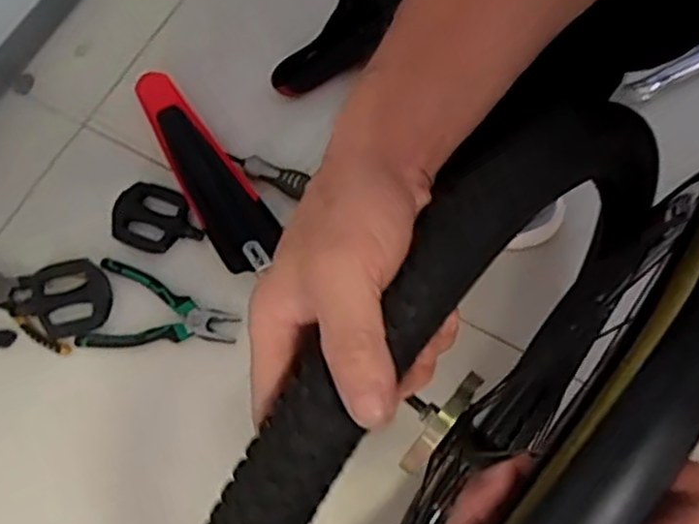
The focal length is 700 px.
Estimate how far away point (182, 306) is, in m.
0.828
